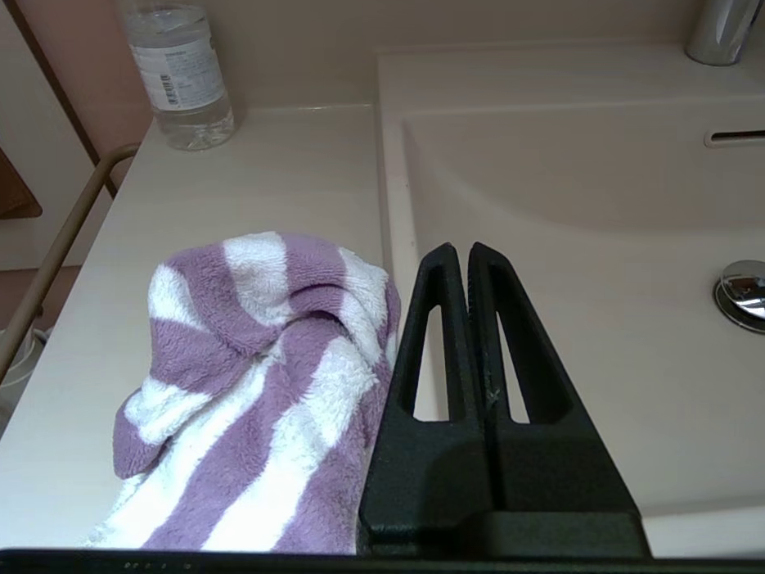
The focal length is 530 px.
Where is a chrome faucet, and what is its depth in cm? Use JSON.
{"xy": [736, 18], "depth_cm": 44.7}
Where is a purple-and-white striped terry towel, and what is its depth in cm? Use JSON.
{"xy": [245, 431], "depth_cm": 22.4}
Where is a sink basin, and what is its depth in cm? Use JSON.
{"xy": [656, 169], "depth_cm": 46.8}
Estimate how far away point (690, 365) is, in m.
0.38
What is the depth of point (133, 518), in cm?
20.8
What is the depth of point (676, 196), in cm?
48.1
